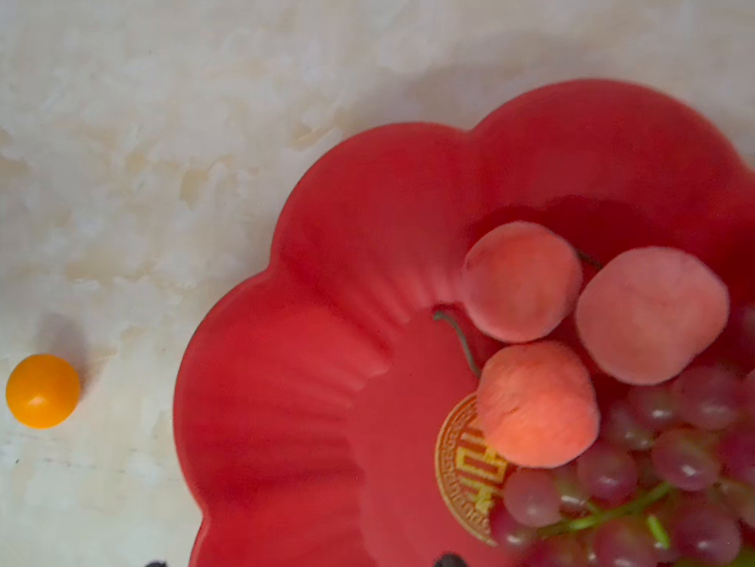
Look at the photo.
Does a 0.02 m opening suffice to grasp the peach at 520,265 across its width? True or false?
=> False.
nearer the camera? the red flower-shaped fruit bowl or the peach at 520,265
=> The peach.
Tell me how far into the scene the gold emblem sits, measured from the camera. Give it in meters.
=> 0.21 m.
